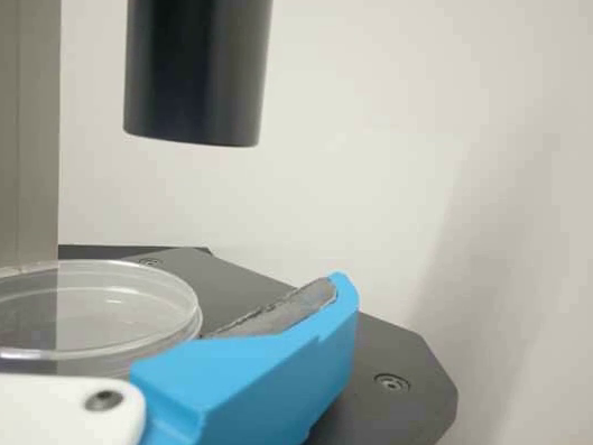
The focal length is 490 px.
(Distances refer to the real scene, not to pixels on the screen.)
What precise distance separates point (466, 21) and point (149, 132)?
0.849 ft

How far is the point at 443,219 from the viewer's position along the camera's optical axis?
13.71 inches

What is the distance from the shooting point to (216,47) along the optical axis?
0.468ft

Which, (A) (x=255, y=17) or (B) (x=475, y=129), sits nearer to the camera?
(A) (x=255, y=17)

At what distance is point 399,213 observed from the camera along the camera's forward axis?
374mm

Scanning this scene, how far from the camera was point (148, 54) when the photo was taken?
14.3cm

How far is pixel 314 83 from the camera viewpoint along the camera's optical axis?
1.357 ft

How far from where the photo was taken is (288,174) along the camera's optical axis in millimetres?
448

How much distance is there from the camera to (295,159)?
0.44m

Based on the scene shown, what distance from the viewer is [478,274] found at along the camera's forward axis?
331 millimetres

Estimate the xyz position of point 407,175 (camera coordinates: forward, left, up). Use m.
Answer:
(0.367, -0.083, 0.035)

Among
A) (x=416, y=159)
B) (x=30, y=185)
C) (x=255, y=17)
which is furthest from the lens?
(x=416, y=159)

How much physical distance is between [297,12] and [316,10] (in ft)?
0.06

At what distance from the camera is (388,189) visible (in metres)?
0.38

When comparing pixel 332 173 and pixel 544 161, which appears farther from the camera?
pixel 332 173

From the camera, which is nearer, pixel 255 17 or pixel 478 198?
pixel 255 17

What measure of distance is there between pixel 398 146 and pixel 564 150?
0.11m

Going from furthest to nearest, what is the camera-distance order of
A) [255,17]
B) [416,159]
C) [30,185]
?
[416,159] > [30,185] > [255,17]

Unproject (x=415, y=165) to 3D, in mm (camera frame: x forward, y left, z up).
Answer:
(362, -87, 42)

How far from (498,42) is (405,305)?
19.1 cm

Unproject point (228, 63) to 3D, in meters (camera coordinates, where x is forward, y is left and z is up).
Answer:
(0.145, 0.020, 0.048)

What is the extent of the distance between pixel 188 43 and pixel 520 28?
24.2cm

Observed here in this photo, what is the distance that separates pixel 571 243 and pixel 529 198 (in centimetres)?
3.5
